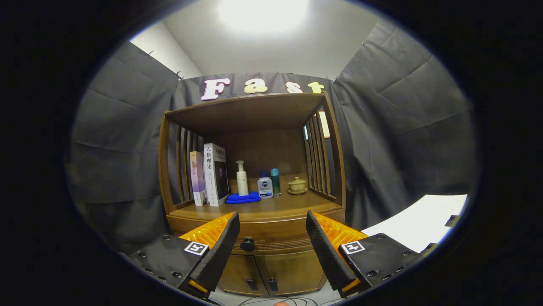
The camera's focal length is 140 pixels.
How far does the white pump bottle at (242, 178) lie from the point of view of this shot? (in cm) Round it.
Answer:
58 cm.
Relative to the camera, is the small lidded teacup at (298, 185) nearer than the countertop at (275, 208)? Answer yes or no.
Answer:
No.
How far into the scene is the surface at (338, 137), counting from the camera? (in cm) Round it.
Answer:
35 cm.
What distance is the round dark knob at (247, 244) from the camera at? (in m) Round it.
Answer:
0.27 m.
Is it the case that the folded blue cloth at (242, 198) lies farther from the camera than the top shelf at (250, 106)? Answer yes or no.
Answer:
Yes.
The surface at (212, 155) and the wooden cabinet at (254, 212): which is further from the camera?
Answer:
The surface at (212, 155).
